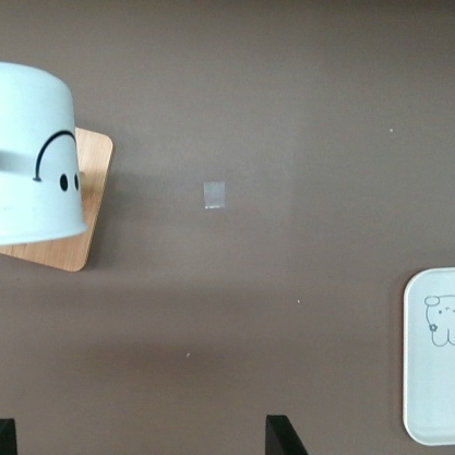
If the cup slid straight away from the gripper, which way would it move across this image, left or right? Left
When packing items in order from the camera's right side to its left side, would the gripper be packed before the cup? Yes
